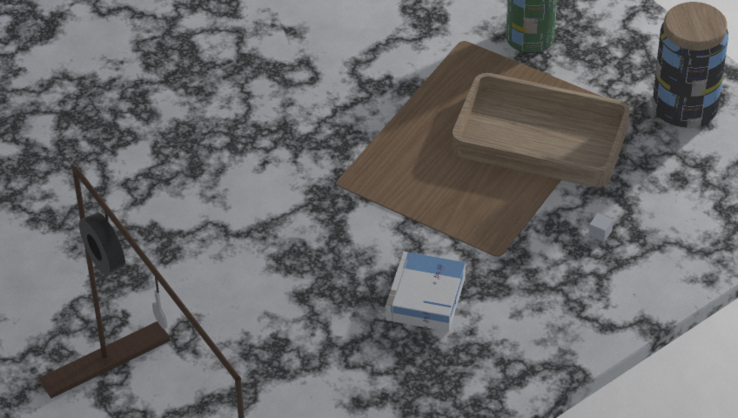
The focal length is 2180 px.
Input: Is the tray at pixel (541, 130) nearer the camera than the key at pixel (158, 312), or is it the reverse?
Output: The key.
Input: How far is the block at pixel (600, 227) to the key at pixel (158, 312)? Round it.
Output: 0.7 m.
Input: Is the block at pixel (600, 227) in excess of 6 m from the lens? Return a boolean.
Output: False
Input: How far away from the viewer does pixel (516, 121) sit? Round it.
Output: 2.9 m.
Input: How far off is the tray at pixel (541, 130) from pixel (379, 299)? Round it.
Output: 0.4 m.
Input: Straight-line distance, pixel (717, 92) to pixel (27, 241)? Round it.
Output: 0.9 m.
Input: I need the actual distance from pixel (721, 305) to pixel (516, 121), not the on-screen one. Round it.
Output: 0.4 m.
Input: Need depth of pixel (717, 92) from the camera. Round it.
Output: 2.8 m.
